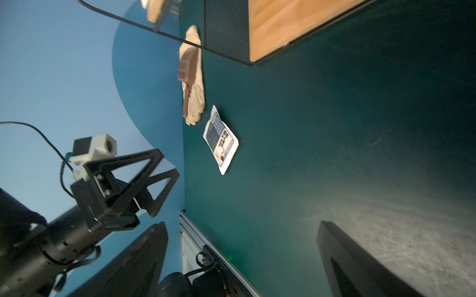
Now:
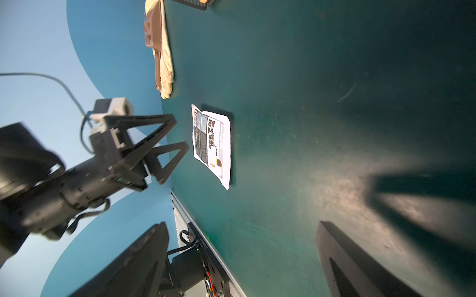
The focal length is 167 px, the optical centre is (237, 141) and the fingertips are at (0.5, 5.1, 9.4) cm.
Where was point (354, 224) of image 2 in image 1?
[384, 232]
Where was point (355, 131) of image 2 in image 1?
[383, 166]
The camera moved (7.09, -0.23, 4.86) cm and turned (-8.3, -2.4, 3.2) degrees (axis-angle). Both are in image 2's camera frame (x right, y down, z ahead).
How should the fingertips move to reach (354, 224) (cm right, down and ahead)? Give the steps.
Match in image 1: (384, 232)
Lens distortion: small
With the camera's turn undone = (384, 232) rotated by (8.3, 2.4, -3.2) degrees = (391, 197)
Disparity in x = 391 - 354 = 37 px
Pixels from centre = 391 - 237 = 154 px
Depth = (focal length · move right - pixels from centre · move ahead) / disparity = (167 · 7.09 - 154 · 4.86) / 37 = (1184.03 - 748.44) / 37 = 435.59 / 37 = 11.8 cm
Right of the camera ≈ 8.3 cm
Down from the camera ≈ 5.5 cm
From the fingertips = (right, down, depth) - fingertips = (8.3, 5.5, 11.8) - (0.5, 5.1, 9.4) = (7.8, 0.4, 2.4) cm
Between the fingers? no
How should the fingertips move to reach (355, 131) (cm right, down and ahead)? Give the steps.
Match in image 1: (383, 166)
Lens distortion: small
With the camera's turn undone = (383, 166) rotated by (8.3, 2.4, -3.2) degrees = (395, 134)
Disparity in x = 395 - 355 = 40 px
Pixels from centre = 395 - 237 = 158 px
Depth = (focal length · move right - pixels from centre · move ahead) / disparity = (167 · 7.09 - 158 · 4.86) / 40 = (1184.03 - 767.88) / 40 = 416.15 / 40 = 10.4 cm
Right of the camera = (x - centre x) · depth / focal length = (355 - 237) · 10.4 / 167 = 7.3 cm
Down from the camera = (y - centre y) · depth / focal length = (131 - 141) · 10.4 / 167 = -0.6 cm
From the fingertips = (right, down, depth) - fingertips = (7.3, -0.6, 10.4) - (0.5, 5.1, 9.4) = (6.8, -5.7, 1.0) cm
Between the fingers? no
